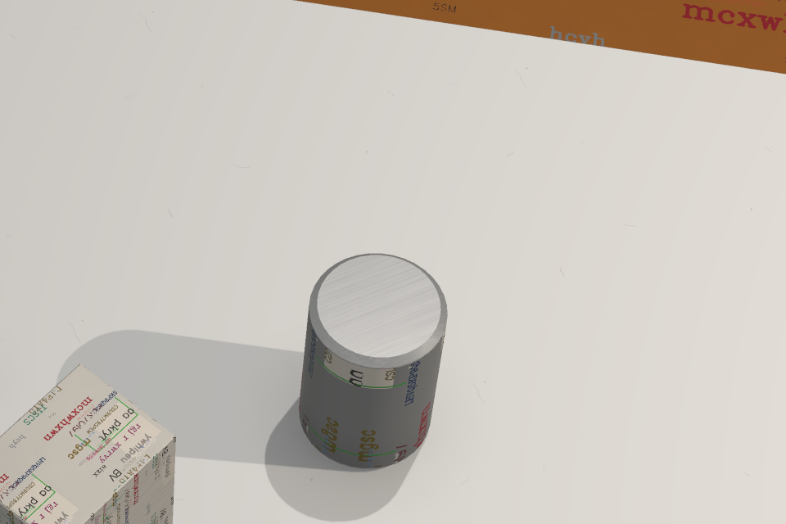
the can @ [372, 359] depth from viewpoint	163 cm
depth of the point at [341, 286]	165 cm
the point at [258, 417] distance to camera	173 cm
range the point at [32, 444] to the can @ [372, 359]	21 cm
depth reading for the point at [133, 271]	178 cm
